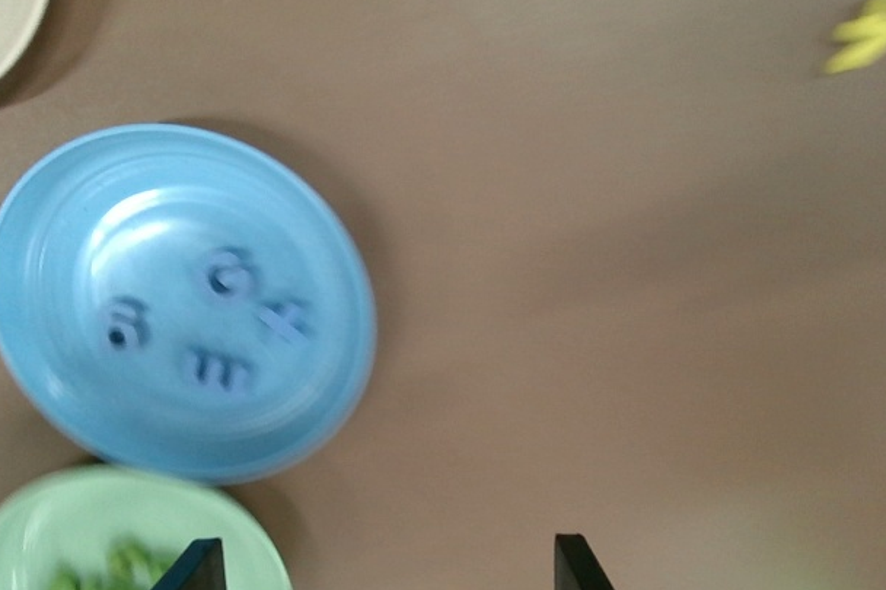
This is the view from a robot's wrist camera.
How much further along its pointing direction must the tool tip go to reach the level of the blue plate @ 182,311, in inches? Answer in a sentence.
The blue plate @ 182,311 lies ahead of the gripper tips, along the gripper axis, by 6.5 in.
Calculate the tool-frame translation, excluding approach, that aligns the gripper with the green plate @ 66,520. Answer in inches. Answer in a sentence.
It's 8.7 in to the left and 3.1 in down in the gripper's frame.
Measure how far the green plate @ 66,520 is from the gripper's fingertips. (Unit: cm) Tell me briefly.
The green plate @ 66,520 sits 30.1 cm from the gripper's fingertips.
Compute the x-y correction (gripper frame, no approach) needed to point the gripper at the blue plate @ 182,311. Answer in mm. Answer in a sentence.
It's 126 mm to the left and 59 mm up in the gripper's frame.
